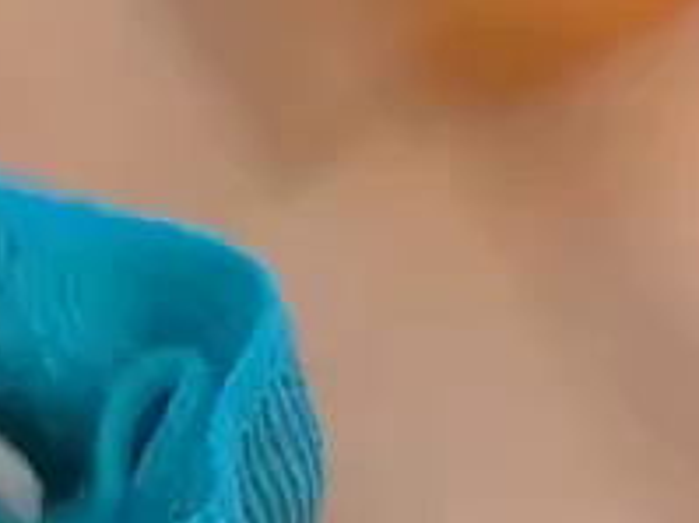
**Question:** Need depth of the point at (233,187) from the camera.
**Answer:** 12.8 in from the camera.

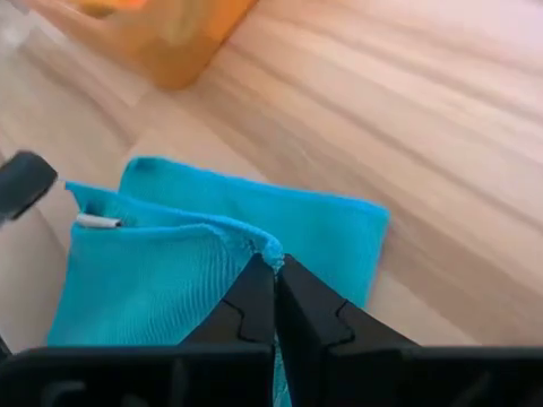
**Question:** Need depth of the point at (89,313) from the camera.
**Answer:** 7.2 in from the camera.

